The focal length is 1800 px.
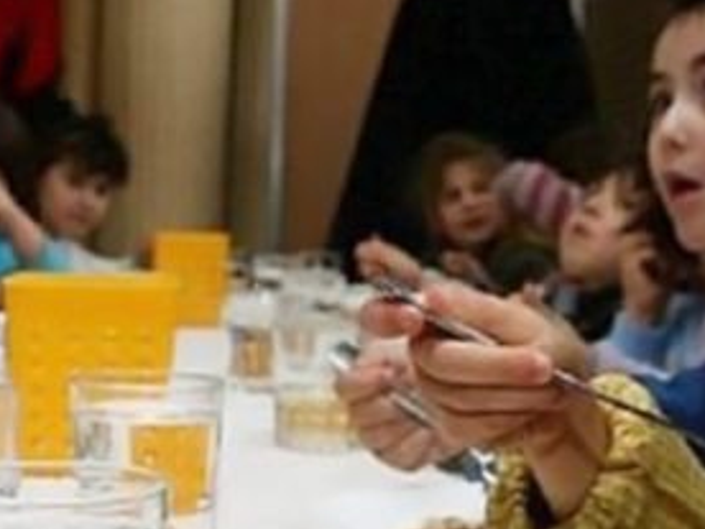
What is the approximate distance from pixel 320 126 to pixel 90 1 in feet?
5.90

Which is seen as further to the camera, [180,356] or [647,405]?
[180,356]

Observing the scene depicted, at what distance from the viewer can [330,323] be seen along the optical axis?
7.19 ft

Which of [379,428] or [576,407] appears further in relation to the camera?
[379,428]

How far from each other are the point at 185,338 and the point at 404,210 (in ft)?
9.93

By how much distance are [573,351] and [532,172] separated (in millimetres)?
3654

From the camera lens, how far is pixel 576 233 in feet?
11.9

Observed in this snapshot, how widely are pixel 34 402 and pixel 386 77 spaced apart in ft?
15.2

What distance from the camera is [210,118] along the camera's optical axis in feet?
18.5

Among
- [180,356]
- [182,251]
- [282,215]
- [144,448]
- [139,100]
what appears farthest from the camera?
[282,215]

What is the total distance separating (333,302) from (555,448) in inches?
81.2

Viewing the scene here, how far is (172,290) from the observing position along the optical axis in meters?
1.42

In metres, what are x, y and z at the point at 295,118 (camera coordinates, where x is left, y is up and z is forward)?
(0.25, 0.63, 7.88)

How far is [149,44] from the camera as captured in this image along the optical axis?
5568 mm

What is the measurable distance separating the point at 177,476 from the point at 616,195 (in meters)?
2.34

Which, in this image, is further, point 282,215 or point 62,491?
point 282,215

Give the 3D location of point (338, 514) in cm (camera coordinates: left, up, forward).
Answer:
(1, -17, 121)

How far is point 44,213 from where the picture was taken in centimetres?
469

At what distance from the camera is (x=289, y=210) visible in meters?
7.84

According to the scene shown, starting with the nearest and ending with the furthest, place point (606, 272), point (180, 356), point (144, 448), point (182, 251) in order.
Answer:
point (144, 448) < point (180, 356) < point (182, 251) < point (606, 272)

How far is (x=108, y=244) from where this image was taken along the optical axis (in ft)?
18.5

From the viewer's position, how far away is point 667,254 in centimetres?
251

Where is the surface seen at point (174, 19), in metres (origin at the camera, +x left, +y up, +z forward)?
(0.54, 0.75, 5.53)
